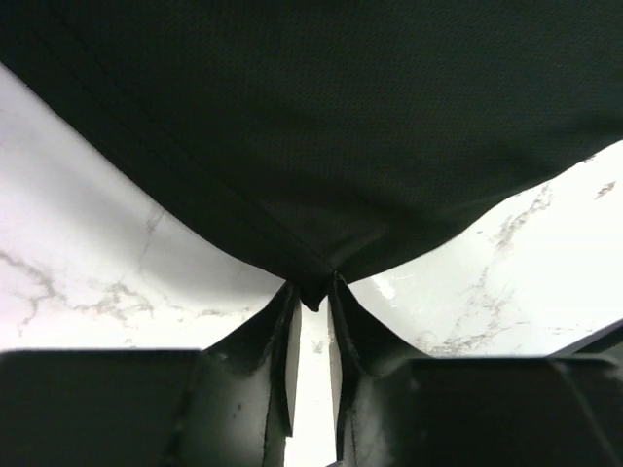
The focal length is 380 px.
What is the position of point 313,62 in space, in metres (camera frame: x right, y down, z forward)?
(-0.001, -0.045, 0.100)

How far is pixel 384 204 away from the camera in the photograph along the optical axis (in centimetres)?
13.4

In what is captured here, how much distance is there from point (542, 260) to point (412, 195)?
94 mm

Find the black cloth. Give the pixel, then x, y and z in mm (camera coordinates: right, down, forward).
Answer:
(320, 117), at (1, -34, 109)

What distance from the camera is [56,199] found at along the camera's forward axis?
0.11 metres

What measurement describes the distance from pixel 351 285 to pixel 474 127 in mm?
77

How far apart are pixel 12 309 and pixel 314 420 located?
0.17 meters

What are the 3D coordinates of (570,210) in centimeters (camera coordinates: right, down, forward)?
(11.0, -1.1, 16.4)

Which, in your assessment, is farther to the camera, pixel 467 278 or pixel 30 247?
pixel 467 278

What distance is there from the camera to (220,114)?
0.10m

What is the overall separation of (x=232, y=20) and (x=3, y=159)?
0.07 meters

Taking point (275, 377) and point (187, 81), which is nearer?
point (275, 377)

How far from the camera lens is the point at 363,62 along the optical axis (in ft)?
0.34

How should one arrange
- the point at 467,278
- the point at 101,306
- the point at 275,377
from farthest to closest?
the point at 467,278 → the point at 101,306 → the point at 275,377

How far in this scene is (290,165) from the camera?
0.12 m

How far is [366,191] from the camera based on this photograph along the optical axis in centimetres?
12.8

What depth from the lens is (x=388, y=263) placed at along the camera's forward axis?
154mm

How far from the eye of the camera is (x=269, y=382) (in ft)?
0.20
